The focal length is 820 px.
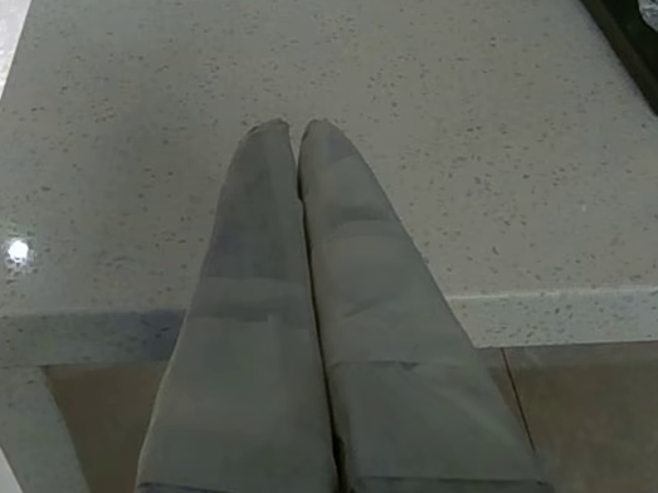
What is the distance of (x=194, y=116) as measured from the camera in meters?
0.454

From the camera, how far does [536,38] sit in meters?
0.520

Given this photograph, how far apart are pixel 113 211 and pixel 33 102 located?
0.108 metres

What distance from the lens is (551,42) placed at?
1.693 feet

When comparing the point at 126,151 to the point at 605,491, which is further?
the point at 605,491

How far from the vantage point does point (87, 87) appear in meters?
0.466

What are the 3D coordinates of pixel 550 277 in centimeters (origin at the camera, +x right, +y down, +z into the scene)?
(9.8, 1.3, 38.6)

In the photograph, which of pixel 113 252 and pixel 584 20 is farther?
pixel 584 20

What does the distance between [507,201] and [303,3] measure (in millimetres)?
215

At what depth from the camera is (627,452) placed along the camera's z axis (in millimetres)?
1289

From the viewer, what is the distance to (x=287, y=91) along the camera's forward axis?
472mm

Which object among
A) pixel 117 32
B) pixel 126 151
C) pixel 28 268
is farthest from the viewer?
pixel 117 32

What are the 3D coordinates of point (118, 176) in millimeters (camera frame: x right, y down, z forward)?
(-110, -37, 416)

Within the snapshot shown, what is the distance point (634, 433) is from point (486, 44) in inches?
37.88

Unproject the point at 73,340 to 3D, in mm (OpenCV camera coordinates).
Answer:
(-117, 43, 365)

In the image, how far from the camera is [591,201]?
421 mm

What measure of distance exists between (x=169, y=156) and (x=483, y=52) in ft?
0.681

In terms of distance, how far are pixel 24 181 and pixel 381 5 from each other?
10.48 inches

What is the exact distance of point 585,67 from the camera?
0.500 meters

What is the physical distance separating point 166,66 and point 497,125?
19.7cm

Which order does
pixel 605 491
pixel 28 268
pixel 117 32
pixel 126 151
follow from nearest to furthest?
pixel 28 268 → pixel 126 151 → pixel 117 32 → pixel 605 491

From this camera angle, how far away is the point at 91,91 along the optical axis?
1.523 ft
